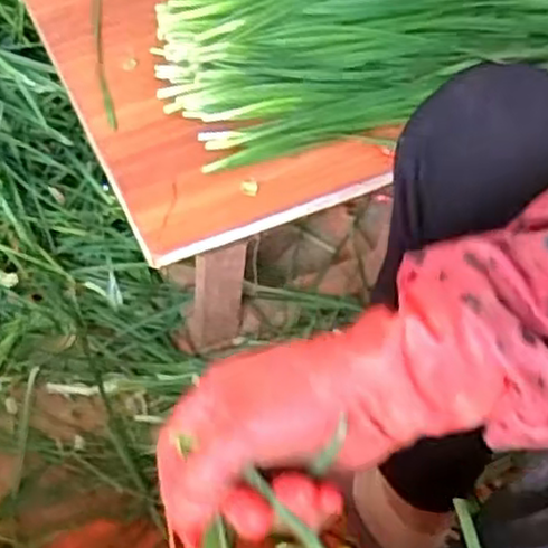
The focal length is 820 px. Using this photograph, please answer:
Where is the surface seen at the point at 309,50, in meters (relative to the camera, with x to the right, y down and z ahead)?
(0.024, -0.171, 0.647)

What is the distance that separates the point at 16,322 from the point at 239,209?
1.187 feet

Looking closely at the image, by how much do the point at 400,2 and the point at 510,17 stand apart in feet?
0.31

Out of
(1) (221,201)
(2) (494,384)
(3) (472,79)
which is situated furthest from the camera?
(1) (221,201)

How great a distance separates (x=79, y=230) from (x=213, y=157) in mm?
304

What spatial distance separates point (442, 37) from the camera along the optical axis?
677 millimetres

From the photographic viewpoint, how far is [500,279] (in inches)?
14.24

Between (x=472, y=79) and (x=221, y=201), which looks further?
(x=221, y=201)

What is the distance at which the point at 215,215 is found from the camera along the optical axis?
0.61 meters

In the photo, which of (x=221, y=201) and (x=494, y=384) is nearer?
(x=494, y=384)

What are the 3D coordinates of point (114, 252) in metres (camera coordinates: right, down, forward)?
(-0.178, -0.024, 0.899)

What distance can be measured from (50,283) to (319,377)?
56.3 centimetres

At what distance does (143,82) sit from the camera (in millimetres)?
683

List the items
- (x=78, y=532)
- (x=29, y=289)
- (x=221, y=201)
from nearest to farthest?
(x=221, y=201) < (x=78, y=532) < (x=29, y=289)

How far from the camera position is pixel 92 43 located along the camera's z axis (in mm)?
700

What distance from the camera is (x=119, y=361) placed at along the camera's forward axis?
0.85 meters

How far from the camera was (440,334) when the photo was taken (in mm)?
354

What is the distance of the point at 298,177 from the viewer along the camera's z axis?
63.8cm

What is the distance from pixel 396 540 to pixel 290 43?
411mm

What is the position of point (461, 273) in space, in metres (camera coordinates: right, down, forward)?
(0.076, 0.000, 0.355)

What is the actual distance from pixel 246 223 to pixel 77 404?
0.33 meters

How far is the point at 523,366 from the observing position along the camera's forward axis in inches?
13.40
